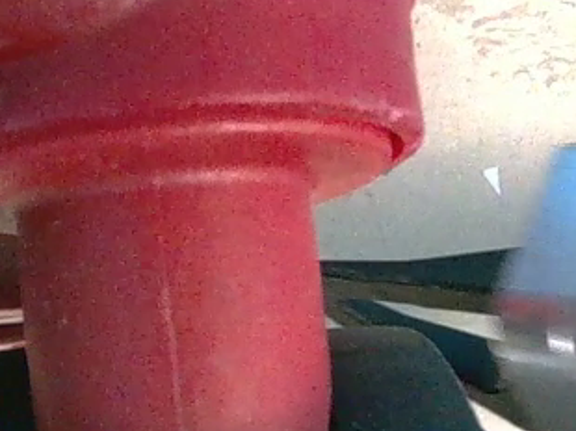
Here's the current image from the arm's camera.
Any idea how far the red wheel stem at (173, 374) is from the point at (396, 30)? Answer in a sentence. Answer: A straight line from the red wheel stem at (173, 374) to the point at (396, 30) would be 3.5 cm long.
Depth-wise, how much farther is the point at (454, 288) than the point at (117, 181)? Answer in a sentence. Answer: In this image, the point at (454, 288) is behind the point at (117, 181) by roughly 12.3 cm.
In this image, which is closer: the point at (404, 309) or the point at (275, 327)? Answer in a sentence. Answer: Comparing how far the point at (404, 309) and the point at (275, 327) are from the camera, the nearer is the point at (275, 327).
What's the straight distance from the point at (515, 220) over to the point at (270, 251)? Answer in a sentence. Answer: distance from the point at (515, 220) to the point at (270, 251) is roughly 32.1 cm
